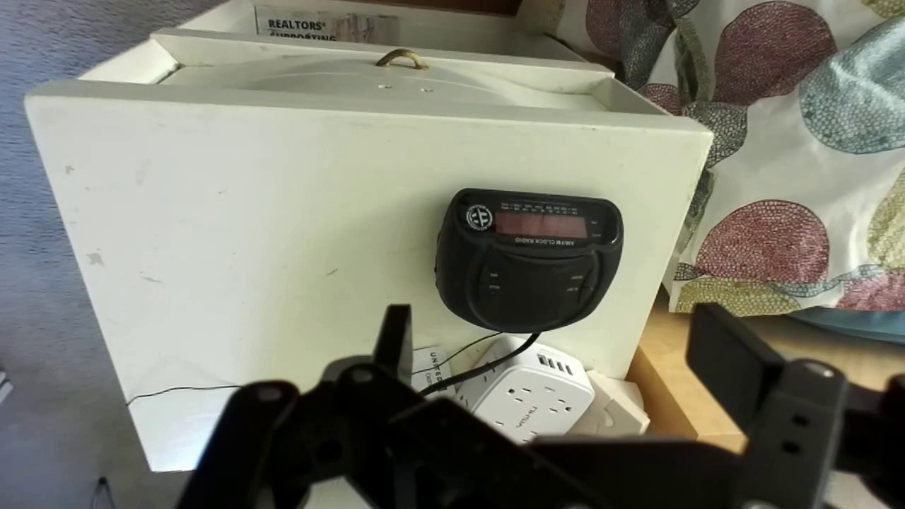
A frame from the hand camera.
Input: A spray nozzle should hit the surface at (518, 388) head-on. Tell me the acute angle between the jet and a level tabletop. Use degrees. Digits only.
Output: 88
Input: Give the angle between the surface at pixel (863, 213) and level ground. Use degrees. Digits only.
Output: 15
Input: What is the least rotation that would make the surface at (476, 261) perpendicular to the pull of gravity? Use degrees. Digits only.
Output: 17
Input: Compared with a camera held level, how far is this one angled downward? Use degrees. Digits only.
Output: 57
